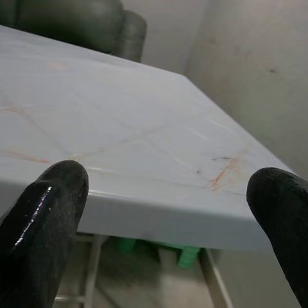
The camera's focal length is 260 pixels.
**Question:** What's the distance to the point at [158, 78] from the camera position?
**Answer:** ~73.7 centimeters

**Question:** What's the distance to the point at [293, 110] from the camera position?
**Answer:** ~84.0 centimeters

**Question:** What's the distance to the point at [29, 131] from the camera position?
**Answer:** ~26.2 centimeters

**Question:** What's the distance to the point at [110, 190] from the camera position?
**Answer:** ~21.9 centimeters

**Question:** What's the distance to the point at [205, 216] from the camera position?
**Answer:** ~24.2 centimeters

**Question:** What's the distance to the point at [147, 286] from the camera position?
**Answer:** ~95.4 centimeters

